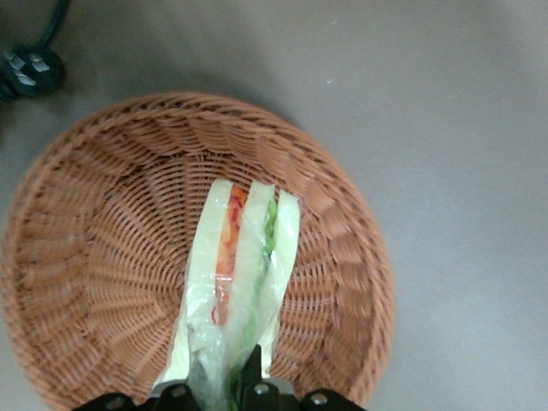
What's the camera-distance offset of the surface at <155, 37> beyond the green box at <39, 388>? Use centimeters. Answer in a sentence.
I'd need a view that shows the green box, and this one doesn't.
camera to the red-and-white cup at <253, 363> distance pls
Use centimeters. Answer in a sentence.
I don't see a red-and-white cup.
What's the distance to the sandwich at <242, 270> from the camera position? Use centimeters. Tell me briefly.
15 cm.
